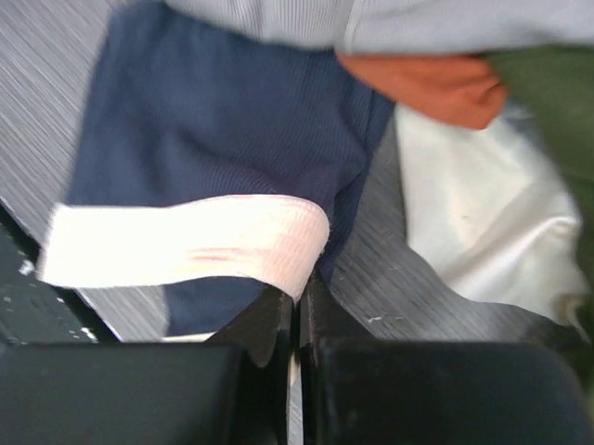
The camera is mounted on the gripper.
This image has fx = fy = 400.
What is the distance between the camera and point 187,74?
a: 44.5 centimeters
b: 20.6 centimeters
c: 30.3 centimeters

b

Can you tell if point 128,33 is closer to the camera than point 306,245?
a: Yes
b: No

b

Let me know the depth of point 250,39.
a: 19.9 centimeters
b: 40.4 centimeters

a

